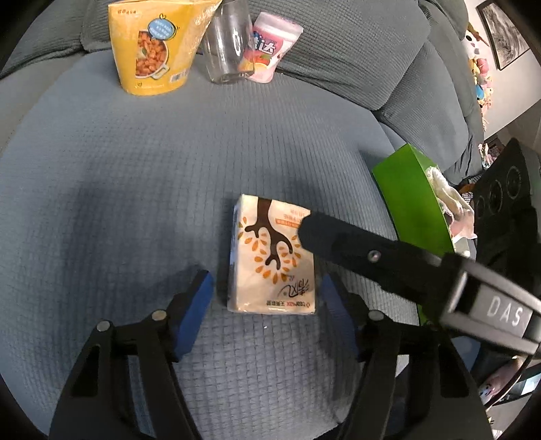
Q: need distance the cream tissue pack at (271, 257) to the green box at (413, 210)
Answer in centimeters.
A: 20.5 centimeters
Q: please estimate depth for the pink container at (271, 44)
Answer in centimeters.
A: 19.3 centimeters
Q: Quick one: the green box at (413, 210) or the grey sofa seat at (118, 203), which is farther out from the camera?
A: the green box
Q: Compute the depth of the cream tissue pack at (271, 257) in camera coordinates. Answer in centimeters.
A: 11.9 centimeters
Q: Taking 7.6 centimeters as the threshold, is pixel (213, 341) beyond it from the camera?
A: yes
